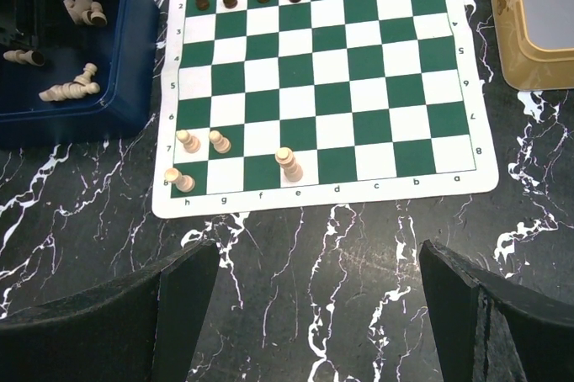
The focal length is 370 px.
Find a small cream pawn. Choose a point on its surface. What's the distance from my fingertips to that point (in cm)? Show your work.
Where the fingertips would meet: at (316, 249), depth ≈ 14.9 cm
Small cream pawn: at (184, 183), depth ≈ 35.0 cm
Ahead = object depth - fingertip depth = 35.0 - 14.9 = 20.1 cm
Right of the fingertips ≈ -13.7 cm
Down from the fingertips ≈ -3.9 cm
Distance = sqrt(ahead^2 + right^2 + down^2) = sqrt(20.1^2 + (-13.7)^2 + (-3.9)^2) = 24.6 cm
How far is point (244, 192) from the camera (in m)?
0.354
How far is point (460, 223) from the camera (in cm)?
32.8
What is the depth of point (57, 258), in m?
0.354
